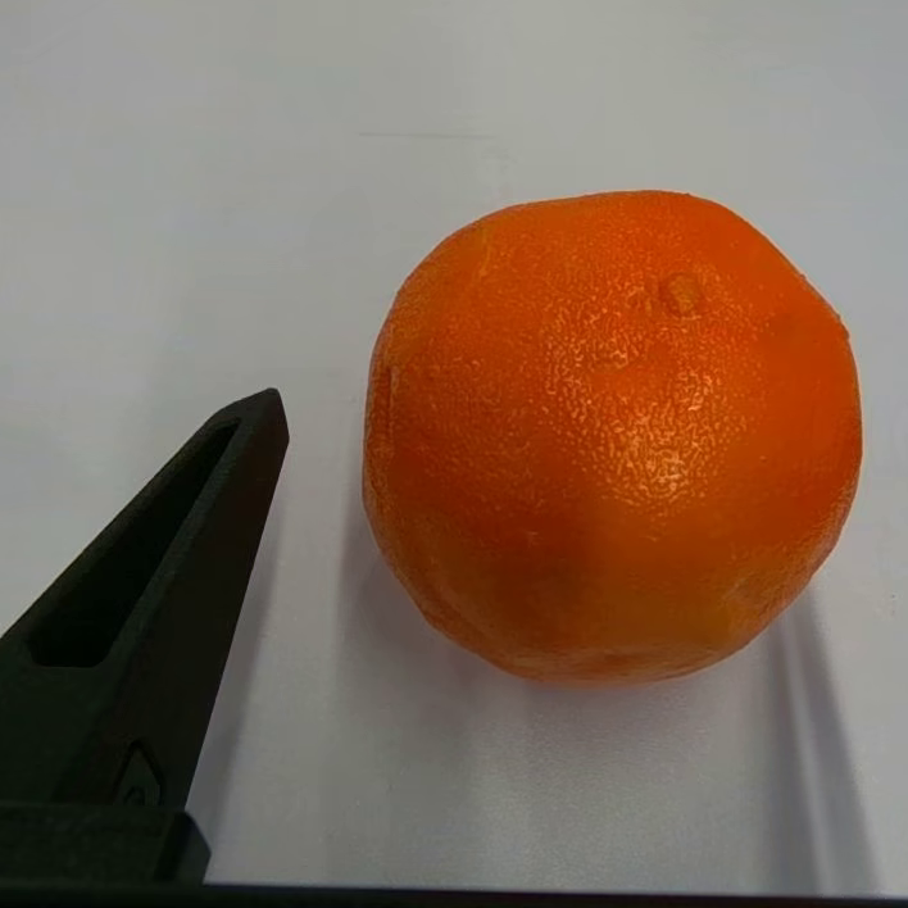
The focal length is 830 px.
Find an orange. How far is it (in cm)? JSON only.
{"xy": [611, 412], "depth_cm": 10.0}
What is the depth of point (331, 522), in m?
0.164
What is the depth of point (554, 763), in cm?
14.4
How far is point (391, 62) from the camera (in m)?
0.245
